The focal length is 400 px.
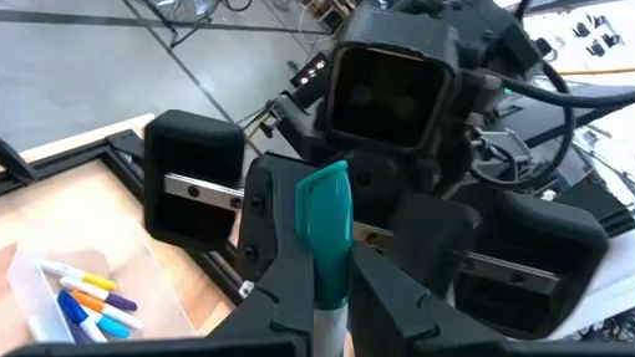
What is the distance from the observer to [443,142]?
0.183m

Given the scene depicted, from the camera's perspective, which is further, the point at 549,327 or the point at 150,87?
the point at 150,87

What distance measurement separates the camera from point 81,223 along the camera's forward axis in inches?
18.84

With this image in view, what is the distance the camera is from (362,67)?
0.160 m

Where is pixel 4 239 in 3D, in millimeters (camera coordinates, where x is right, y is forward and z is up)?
(-325, 396, -63)

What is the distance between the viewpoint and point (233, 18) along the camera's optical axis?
391.3 cm

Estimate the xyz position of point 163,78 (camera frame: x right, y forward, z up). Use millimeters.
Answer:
(-955, 2461, 616)

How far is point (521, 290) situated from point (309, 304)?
0.135m

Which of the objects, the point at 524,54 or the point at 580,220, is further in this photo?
the point at 524,54

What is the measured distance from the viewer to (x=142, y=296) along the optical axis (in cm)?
47.7

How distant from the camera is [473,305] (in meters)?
0.179

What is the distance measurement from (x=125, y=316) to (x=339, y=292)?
0.424 metres

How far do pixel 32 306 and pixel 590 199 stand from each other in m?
4.260

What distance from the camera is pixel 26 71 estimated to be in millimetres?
1665

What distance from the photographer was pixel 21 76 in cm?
162.3

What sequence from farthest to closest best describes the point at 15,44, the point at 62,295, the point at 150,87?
the point at 150,87
the point at 15,44
the point at 62,295

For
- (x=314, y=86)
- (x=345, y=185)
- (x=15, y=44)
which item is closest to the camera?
(x=345, y=185)

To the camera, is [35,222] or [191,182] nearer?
[191,182]

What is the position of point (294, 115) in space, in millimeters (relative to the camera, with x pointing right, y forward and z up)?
(-51, 881, 138)

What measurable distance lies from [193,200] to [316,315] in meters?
0.110

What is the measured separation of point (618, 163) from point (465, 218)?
4.438 m

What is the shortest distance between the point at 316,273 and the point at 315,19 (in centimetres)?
550.8

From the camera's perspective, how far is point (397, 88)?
0.164 m
